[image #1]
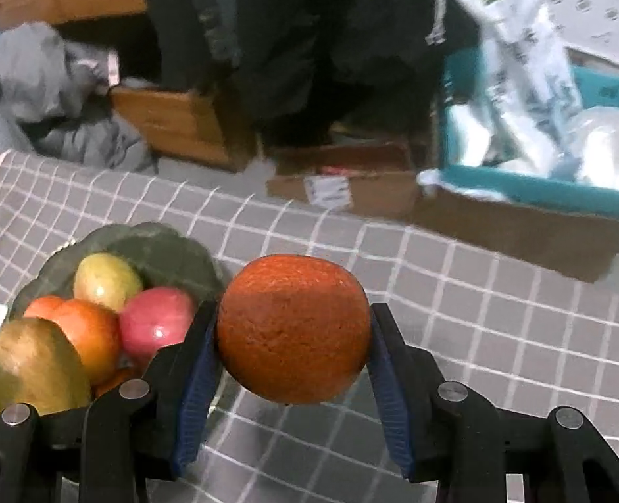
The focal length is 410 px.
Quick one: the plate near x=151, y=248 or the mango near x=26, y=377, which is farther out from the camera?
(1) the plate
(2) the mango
(1) the plate
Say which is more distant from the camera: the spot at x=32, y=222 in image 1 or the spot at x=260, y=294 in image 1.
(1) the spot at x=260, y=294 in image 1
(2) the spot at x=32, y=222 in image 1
(2) the spot at x=32, y=222 in image 1
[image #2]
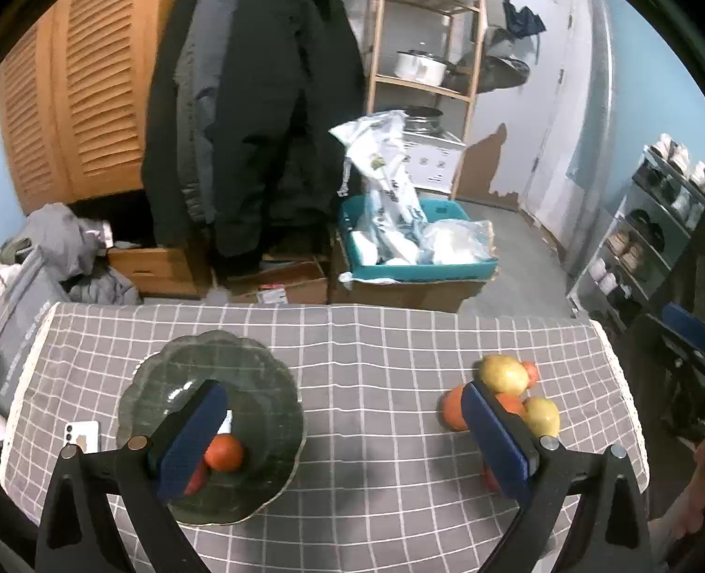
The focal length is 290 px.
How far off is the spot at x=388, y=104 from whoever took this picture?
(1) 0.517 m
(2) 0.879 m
(2) 0.879 m
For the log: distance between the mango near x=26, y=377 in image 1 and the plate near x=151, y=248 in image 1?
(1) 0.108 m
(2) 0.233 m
(2) 0.233 m
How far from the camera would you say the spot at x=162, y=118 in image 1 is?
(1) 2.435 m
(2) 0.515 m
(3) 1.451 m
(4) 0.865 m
(4) 0.865 m
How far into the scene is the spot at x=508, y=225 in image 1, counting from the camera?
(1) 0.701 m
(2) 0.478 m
(2) 0.478 m
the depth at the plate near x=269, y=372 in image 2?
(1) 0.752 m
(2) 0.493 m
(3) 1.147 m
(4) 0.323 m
(4) 0.323 m
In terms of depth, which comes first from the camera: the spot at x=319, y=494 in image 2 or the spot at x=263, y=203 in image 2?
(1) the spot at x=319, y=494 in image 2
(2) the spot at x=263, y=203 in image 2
(1) the spot at x=319, y=494 in image 2
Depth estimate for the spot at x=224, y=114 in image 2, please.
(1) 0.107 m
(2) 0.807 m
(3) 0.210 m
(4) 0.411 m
(4) 0.411 m
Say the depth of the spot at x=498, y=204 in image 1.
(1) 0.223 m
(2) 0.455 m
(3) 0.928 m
(2) 0.455 m
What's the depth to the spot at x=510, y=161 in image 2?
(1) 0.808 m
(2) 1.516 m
(2) 1.516 m
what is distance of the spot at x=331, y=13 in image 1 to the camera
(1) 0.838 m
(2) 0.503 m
(2) 0.503 m
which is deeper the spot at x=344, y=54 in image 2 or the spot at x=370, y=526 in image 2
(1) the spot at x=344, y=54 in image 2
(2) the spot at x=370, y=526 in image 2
(1) the spot at x=344, y=54 in image 2
